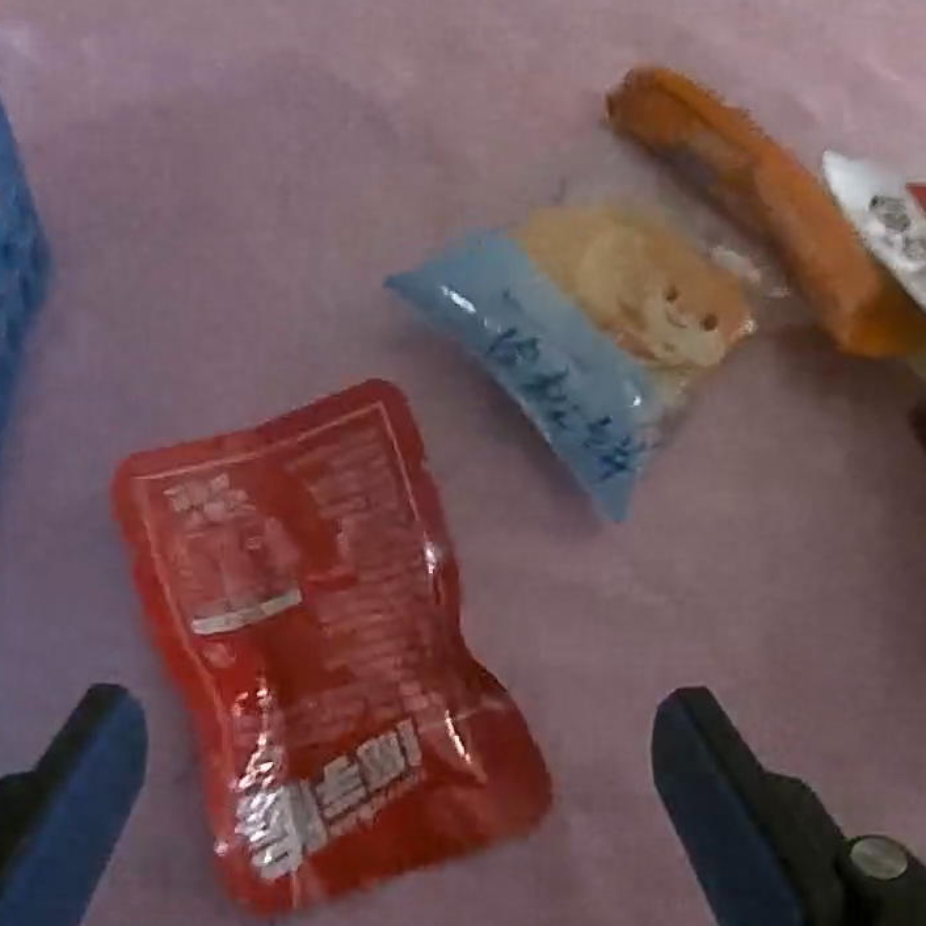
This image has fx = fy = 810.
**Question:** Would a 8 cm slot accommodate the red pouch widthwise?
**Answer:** Yes

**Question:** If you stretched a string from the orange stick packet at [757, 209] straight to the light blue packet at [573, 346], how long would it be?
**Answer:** 6.8 cm

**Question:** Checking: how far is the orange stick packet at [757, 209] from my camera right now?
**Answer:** 16.7 cm

